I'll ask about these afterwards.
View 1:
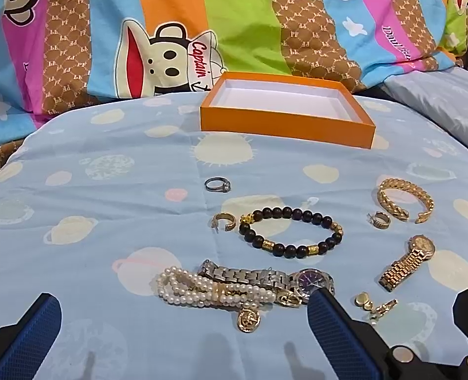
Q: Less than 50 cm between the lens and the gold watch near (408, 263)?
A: yes
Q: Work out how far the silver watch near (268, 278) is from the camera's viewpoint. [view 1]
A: ~17 cm
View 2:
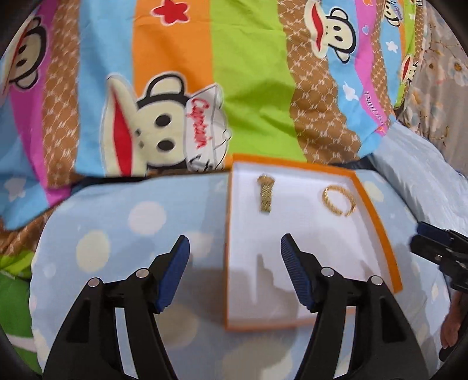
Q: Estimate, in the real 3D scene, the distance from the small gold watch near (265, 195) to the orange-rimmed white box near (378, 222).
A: ~17 cm
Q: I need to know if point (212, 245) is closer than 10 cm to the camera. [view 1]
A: no
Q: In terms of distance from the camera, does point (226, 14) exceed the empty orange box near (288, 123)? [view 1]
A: yes
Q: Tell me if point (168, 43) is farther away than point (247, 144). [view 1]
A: yes
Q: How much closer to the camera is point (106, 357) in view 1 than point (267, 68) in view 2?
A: 13 cm
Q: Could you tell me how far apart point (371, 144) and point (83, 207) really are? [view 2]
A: ~56 cm
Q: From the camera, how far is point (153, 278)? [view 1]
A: ~18 cm
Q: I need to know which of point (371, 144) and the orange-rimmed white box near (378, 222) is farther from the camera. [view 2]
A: point (371, 144)
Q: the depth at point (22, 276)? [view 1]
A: ~17 cm
